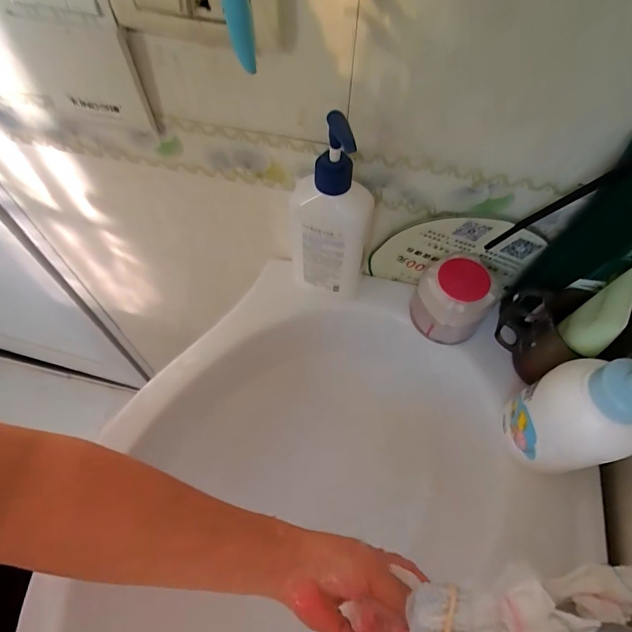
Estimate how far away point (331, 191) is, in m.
0.351
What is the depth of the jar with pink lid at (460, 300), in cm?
41.0
